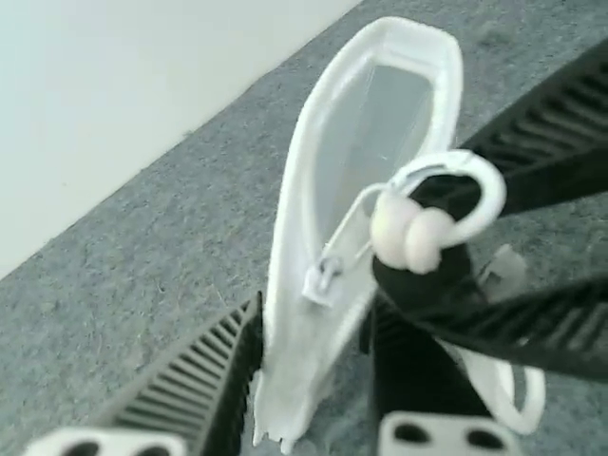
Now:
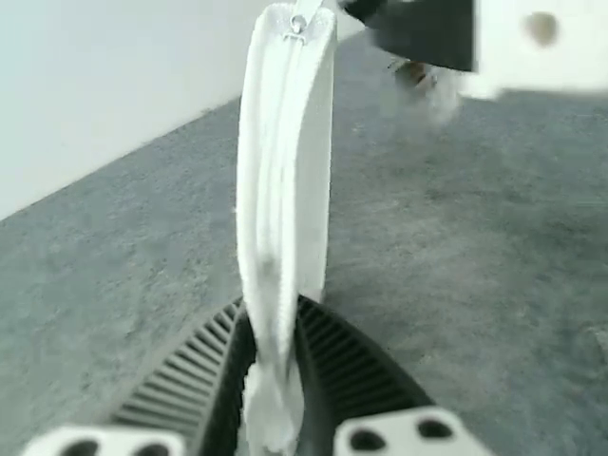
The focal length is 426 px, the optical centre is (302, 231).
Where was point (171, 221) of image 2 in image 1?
[166, 247]
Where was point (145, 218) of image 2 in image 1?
[141, 248]
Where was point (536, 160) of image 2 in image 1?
hidden
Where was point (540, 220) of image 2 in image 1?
hidden
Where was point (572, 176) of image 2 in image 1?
hidden
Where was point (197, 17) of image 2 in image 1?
[164, 44]
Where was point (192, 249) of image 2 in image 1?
[189, 271]
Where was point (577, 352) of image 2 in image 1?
hidden
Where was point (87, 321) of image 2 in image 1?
[98, 357]
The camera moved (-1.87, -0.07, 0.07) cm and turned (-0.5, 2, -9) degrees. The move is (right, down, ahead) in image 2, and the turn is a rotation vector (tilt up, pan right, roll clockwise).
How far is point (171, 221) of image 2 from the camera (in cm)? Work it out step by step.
In image 1: (166, 247)
Lens distortion: small
With the camera's turn undone = (166, 247) rotated by (0.5, -2, 9) degrees = (149, 221)
Shift in x = 149 - 171 = -22 px
Pixels from centre = 149 - 302 = -153 px
Depth = (focal length * move right - pixels from centre * move ahead) / shift = (426 * (-1.87) - (-153) * 0.07) / (-22) = (-796.62 - (-10.71)) / (-22) = -785.91 / (-22) = 35.7 cm
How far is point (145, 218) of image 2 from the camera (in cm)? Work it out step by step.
In image 1: (141, 248)
Lens distortion: small
With the camera's turn undone = (141, 248) rotated by (0.5, -2, 9) degrees = (123, 218)
Shift in x = 123 - 145 = -22 px
Pixels from centre = 123 - 302 = -179 px
Depth = (focal length * move right - pixels from centre * move ahead) / shift = (426 * (-1.87) - (-179) * 0.07) / (-22) = (-796.62 - (-12.53)) / (-22) = -784.09 / (-22) = 35.6 cm
